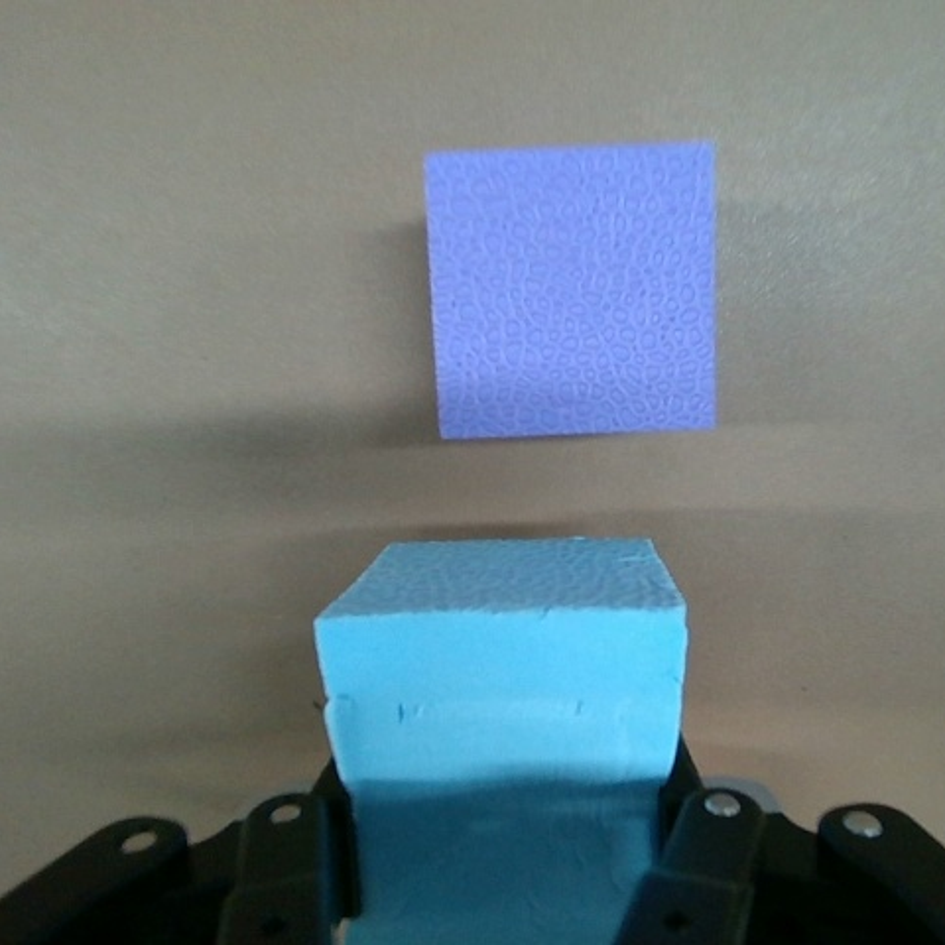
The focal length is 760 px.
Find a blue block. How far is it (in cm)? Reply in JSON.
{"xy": [501, 674], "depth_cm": 11.4}
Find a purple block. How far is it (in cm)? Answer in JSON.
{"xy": [571, 254], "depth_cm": 14.7}
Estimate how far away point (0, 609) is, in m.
0.222
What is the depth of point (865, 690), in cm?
22.9
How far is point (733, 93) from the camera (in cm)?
20.0
